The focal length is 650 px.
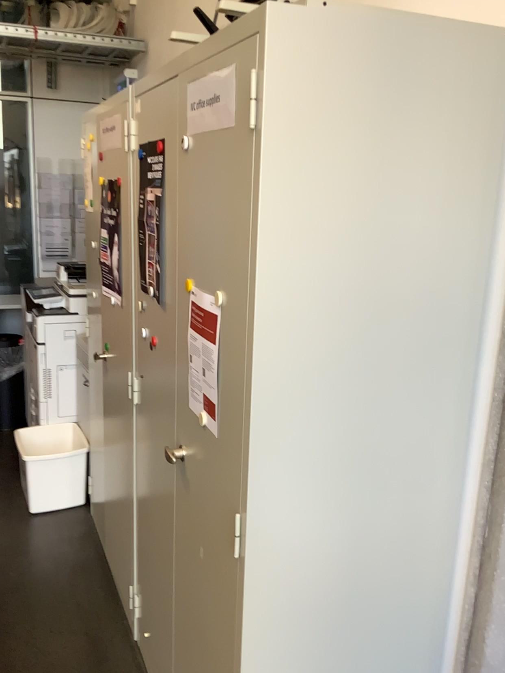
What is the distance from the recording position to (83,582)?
265cm

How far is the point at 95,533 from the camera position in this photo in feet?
9.70

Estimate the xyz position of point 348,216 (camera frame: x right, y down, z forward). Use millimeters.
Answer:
(170, -213, 1155)

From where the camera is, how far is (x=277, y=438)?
1.21 meters

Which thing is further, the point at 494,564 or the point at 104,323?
the point at 104,323

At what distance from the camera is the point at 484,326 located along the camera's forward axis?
52.9 inches

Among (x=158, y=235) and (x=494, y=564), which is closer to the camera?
(x=494, y=564)

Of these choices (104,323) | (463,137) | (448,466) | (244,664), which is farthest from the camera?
(104,323)

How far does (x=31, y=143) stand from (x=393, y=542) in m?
4.13

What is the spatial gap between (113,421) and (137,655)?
82 cm

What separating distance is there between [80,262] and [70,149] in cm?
82

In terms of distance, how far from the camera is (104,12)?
3727 mm

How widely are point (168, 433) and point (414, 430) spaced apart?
0.70 meters

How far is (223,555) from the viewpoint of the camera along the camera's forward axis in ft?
4.50

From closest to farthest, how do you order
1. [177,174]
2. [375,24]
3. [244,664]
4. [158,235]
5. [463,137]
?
[375,24], [463,137], [244,664], [177,174], [158,235]

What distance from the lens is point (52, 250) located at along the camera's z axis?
190 inches

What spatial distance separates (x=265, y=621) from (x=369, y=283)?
699 millimetres

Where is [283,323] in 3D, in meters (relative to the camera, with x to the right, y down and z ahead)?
(0.06, -0.02, 1.15)

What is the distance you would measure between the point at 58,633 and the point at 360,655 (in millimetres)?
1375

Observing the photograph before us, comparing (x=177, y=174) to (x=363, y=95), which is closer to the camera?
(x=363, y=95)

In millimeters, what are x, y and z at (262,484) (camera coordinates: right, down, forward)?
(19, 278, 1213)

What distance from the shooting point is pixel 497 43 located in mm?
1198

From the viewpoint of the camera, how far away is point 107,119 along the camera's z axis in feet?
7.31
